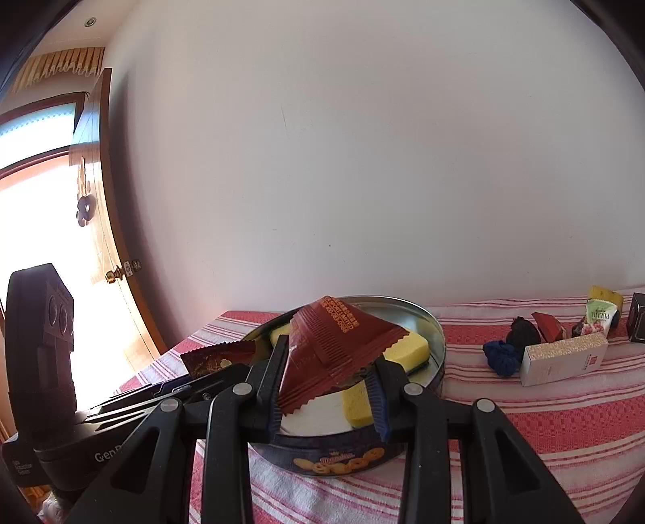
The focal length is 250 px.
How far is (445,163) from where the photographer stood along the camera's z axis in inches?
12.88

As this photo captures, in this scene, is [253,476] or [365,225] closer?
[253,476]

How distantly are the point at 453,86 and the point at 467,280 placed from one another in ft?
1.088

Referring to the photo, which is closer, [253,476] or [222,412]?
[222,412]

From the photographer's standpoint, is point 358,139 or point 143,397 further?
point 358,139

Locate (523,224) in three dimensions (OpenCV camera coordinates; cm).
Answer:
(32.4, -8.7, 30.2)

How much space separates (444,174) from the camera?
33.5 centimetres

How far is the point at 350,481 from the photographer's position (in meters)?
0.163

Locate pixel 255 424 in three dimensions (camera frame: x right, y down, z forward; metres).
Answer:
(-0.022, 0.045, 0.065)

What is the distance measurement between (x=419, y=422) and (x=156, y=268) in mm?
1020

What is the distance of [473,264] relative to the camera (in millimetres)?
366

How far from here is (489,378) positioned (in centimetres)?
22.5

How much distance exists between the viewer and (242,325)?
0.552m

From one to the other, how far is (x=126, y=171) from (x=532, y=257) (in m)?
1.318

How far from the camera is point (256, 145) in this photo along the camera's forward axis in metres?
0.450

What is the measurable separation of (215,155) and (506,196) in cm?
61.0

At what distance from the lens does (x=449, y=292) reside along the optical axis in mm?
402
